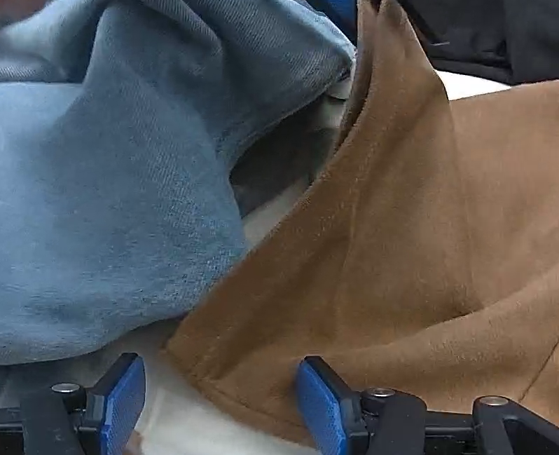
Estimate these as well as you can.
depth from camera for the spot at pixel (230,362)
Give it in metres. No need to be exact.
Answer: 0.17m
From this vantage point, how far off is the spot at pixel (334,259)? Give it in metres. No need to be exact.
Answer: 0.18m
Which object has the greater depth, the spot at pixel (76,348) or the spot at pixel (522,443)?
Answer: the spot at pixel (76,348)
Could you tell me how far apart the spot at pixel (334,259) and the spot at pixel (522,443) really are? Give it in metres. No need to be exact.
Answer: 0.11m
please estimate depth for the spot at pixel (338,202)
Give it in metres. No need to be exact.
Answer: 0.18m
